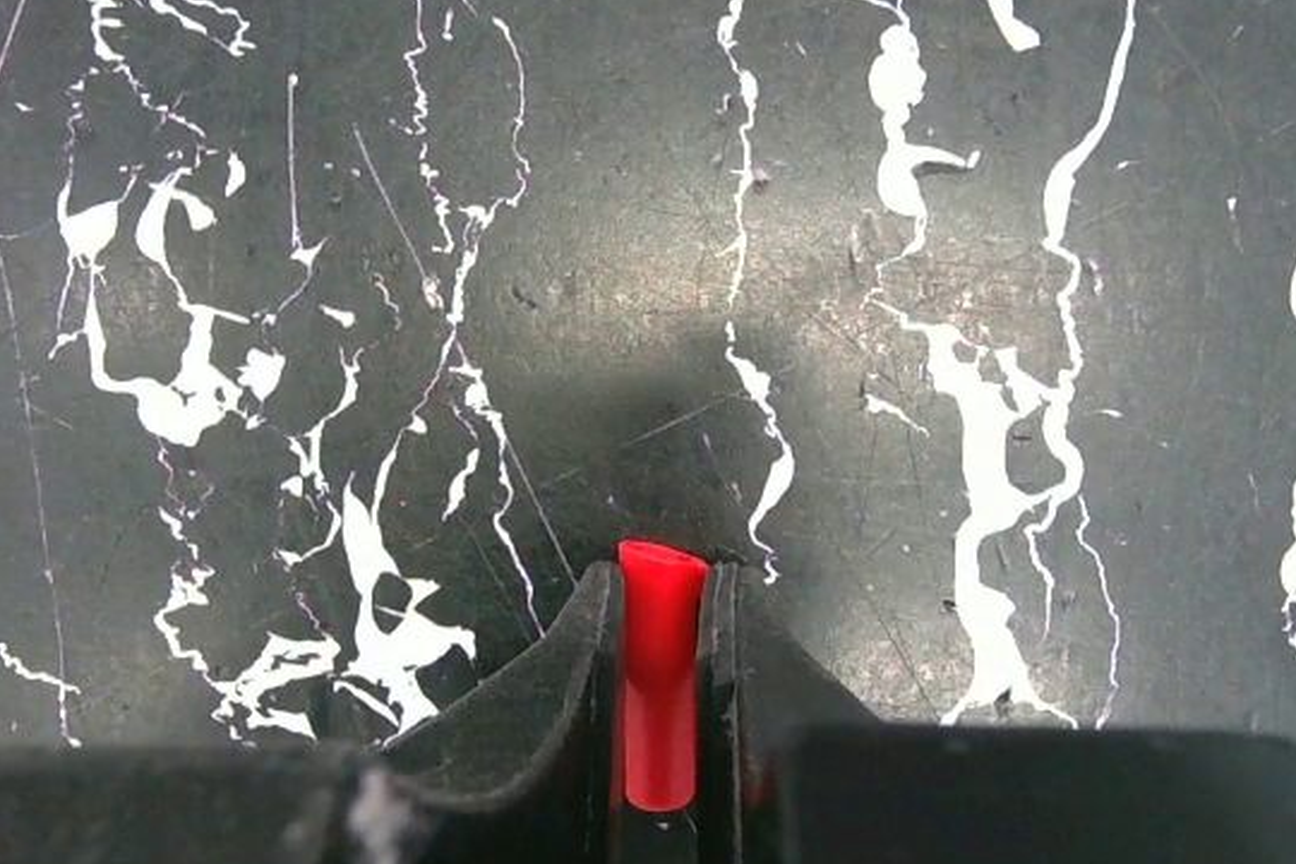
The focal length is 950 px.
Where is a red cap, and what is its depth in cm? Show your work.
Position in the image: (663, 577)
Edge pixels: (663, 546), (663, 810)
Size in pixels = 810 - 546 = 264 px
Real size ≈ 4.2 cm
Depth = focal length × real size / size in pixels = 950 × 4.2 / 264 = 15.1 cm
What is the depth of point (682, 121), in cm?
14.5
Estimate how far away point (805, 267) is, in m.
0.15
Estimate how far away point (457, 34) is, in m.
0.14
